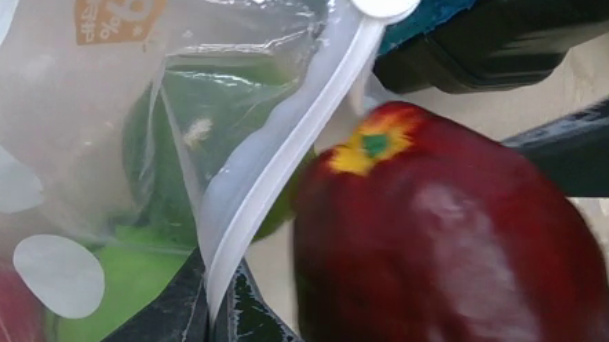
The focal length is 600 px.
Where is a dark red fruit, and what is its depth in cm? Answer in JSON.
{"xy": [455, 293], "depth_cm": 12.0}
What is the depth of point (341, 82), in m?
0.12
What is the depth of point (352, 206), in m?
0.13
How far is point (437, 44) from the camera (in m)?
0.29
